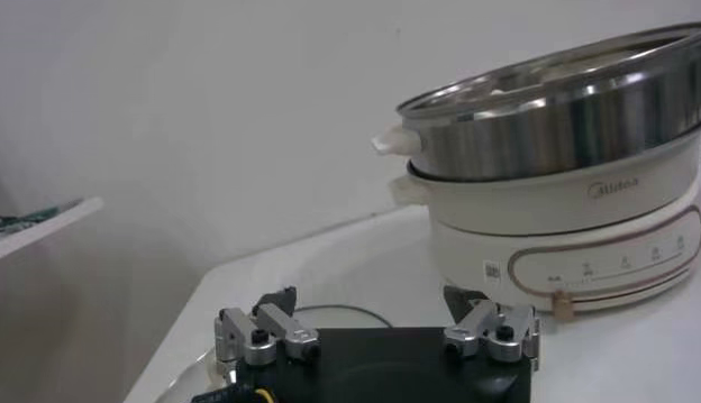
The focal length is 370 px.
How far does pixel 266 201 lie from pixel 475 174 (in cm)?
49.6

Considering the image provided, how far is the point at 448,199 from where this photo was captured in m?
0.373

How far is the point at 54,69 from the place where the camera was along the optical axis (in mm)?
650

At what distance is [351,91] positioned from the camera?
69.3cm

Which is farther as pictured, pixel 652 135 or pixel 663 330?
pixel 663 330

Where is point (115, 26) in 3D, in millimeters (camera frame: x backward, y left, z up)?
(-639, 407, 302)

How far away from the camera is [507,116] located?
0.974 ft

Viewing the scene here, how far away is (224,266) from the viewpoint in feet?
2.420

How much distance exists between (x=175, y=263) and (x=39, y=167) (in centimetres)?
30.6

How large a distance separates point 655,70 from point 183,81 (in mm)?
671

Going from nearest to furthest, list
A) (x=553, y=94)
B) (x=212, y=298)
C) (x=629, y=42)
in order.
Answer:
(x=553, y=94) → (x=629, y=42) → (x=212, y=298)

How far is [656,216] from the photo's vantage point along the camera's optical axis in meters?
0.307

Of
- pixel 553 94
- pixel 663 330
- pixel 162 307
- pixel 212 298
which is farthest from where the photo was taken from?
pixel 162 307

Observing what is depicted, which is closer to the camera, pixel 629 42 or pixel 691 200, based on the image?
pixel 691 200

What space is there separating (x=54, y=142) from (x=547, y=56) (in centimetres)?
84.7

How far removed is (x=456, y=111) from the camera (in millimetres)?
324

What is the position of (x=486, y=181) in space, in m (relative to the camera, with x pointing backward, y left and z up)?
(-0.327, -0.120, 0.018)

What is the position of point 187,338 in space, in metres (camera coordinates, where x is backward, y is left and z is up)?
(-0.516, 0.231, -0.194)

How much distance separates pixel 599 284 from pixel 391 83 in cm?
49.4

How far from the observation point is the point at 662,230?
1.010 ft

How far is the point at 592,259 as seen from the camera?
31.4 cm

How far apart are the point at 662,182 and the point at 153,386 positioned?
1.835 ft

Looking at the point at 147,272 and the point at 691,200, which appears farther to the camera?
the point at 147,272
